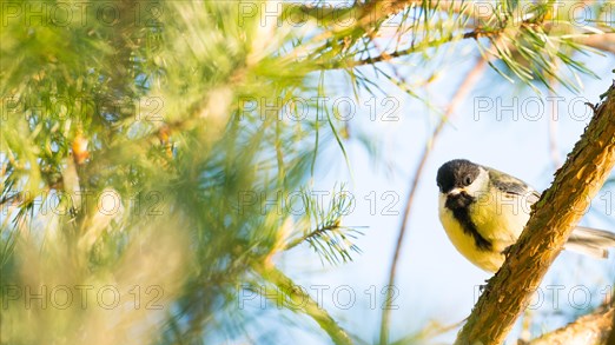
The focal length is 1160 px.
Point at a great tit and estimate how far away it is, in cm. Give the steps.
Pixel: (498, 214)
Endpoints: (440, 196), (607, 252)
Size in pixels = √((607 − 440)² + (252 − 196)²) = 176 px
True size ≈ 10.6 cm
Depth = focal length × true size / size in pixels = 1160 × 10.6 / 176 = 69.9 cm
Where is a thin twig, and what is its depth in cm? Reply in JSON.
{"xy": [412, 188], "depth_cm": 68.2}
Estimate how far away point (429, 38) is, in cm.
50.6
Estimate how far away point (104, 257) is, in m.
0.392
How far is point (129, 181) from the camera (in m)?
0.412
